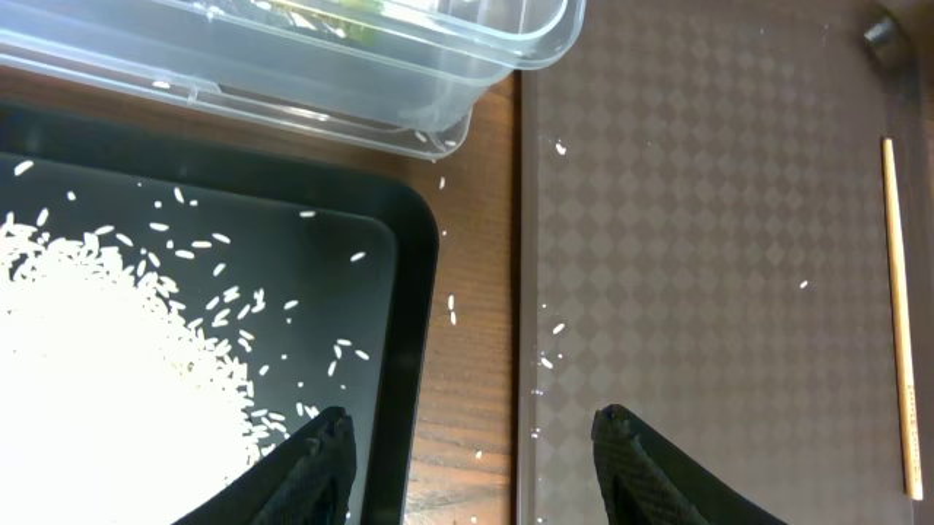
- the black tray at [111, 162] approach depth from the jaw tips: 11.4 centimeters
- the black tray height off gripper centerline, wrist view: up: 2.6 centimeters
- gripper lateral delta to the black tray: left: 14.2 centimeters
